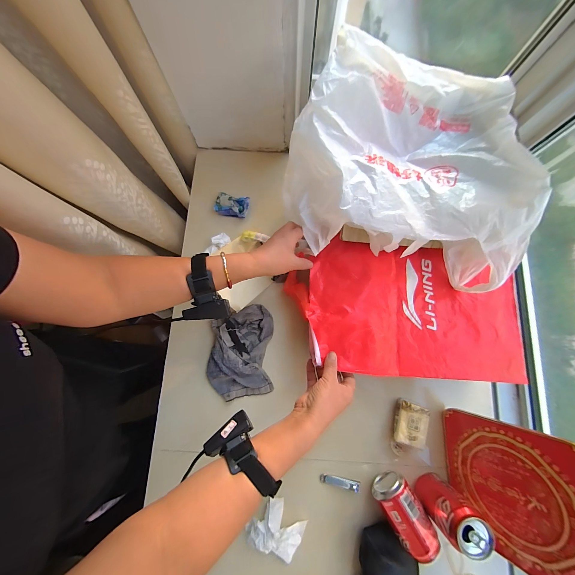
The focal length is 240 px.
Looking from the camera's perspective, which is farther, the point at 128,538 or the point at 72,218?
the point at 72,218

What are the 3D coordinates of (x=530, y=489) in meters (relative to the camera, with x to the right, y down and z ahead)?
(0.359, 0.299, 0.357)

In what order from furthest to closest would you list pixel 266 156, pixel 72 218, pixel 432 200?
1. pixel 266 156
2. pixel 432 200
3. pixel 72 218

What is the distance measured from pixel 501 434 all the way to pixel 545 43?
64.8 cm

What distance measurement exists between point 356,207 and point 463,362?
33.0 cm

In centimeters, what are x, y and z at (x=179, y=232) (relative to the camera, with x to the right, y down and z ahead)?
(-26.8, -13.6, 60.0)

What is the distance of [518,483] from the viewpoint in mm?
371

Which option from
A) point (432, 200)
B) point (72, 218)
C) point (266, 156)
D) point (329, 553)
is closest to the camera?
point (72, 218)

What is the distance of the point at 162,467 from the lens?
453mm

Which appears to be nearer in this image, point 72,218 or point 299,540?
point 72,218

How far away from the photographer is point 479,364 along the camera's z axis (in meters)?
0.423

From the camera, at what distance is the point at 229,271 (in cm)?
38.1

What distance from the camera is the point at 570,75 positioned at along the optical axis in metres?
0.397

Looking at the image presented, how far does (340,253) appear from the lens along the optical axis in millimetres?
466

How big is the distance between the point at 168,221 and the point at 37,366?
40.4 centimetres

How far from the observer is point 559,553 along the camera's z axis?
1.066 feet

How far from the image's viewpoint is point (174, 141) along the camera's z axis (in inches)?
21.66

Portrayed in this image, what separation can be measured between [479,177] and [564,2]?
263mm

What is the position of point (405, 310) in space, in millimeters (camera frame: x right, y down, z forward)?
(218, 43, 445)

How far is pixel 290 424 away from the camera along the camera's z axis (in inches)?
13.54

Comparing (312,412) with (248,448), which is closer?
(248,448)

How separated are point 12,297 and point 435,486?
2.125 feet

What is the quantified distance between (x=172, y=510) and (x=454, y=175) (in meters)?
0.614
